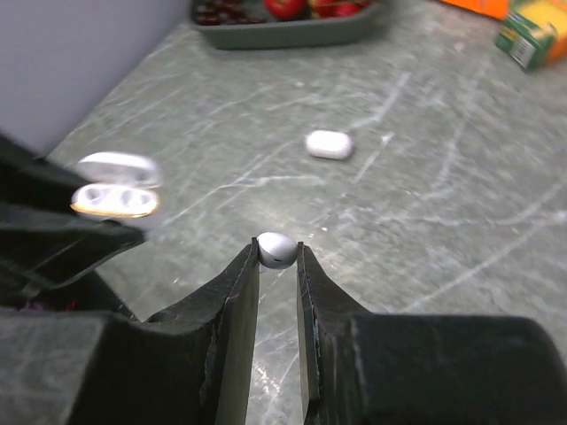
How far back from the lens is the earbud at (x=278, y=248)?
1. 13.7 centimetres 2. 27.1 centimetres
1

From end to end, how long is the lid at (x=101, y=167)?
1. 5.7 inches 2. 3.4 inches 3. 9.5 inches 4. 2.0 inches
4

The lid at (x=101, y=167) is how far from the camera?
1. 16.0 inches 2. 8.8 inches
2

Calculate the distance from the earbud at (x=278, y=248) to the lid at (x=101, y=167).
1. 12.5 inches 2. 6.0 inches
2

